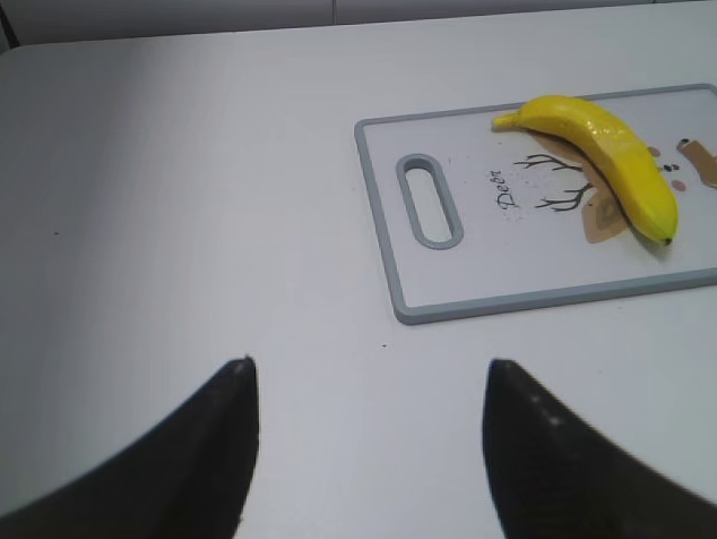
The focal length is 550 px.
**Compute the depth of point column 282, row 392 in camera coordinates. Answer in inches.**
Point column 282, row 392 sits about 14.8 inches away.

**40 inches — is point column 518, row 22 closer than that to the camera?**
yes

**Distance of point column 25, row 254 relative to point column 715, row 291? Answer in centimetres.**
I'd say 54.0 centimetres.

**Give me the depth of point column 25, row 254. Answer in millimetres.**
About 457 millimetres.

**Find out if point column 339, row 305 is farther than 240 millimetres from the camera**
yes

